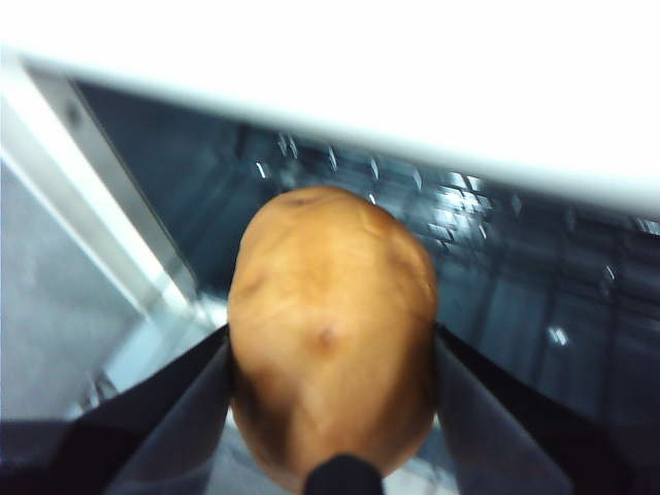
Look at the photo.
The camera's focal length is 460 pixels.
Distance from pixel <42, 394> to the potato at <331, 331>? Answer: 9.7 inches.
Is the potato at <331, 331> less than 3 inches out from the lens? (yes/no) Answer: No.
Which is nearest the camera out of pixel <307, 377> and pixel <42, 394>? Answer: Pixel <307, 377>.
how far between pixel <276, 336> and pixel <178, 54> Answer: 2.4 inches.
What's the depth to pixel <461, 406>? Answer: 4.1 inches.
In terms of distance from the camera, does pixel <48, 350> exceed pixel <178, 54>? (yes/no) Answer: Yes.
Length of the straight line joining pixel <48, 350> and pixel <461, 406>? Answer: 10.6 inches.
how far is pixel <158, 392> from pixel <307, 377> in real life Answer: 1.1 inches.
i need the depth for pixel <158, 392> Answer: 3.5 inches.
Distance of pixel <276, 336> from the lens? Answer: 3.9 inches.
